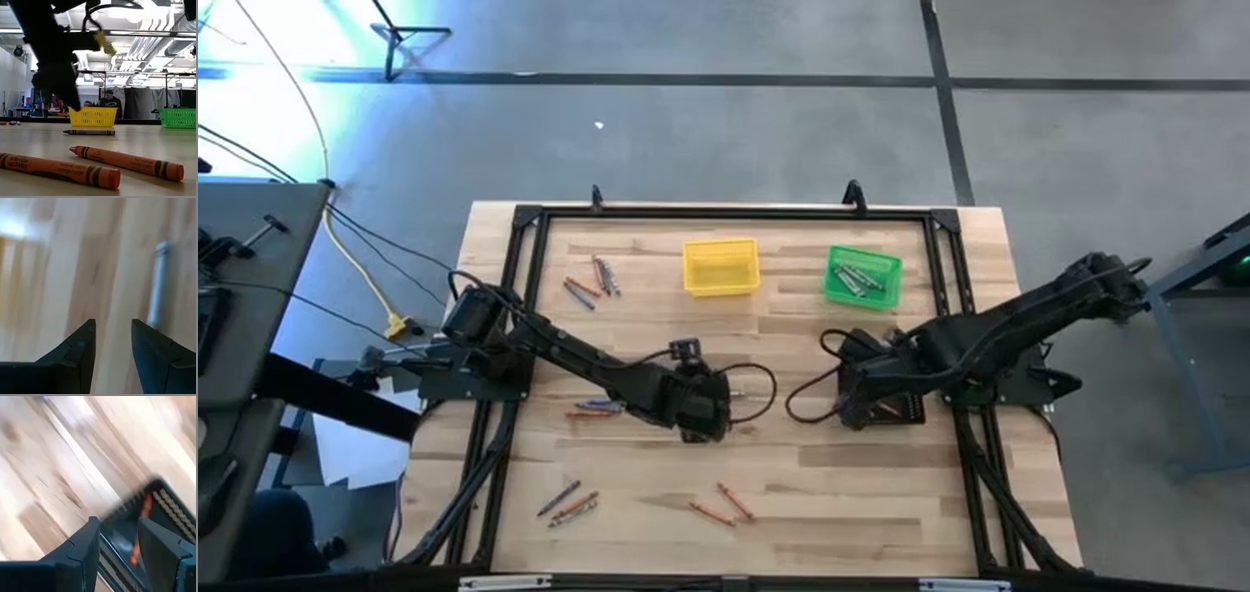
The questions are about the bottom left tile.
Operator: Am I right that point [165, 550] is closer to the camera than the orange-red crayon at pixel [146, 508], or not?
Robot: Yep.
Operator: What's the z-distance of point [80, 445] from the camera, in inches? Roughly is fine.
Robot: 10 in.
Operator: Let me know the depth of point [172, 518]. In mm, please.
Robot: 226 mm.
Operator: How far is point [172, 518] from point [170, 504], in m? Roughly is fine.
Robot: 0.02 m.
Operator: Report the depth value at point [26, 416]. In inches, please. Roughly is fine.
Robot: 10 in.
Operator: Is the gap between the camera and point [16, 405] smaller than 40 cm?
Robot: Yep.
